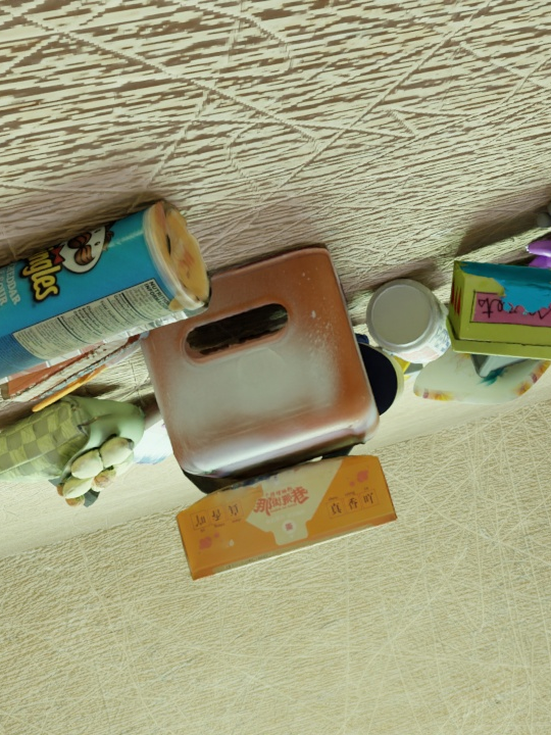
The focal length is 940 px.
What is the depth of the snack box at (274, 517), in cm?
91.5
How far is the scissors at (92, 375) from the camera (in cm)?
88.1
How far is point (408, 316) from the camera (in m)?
0.986
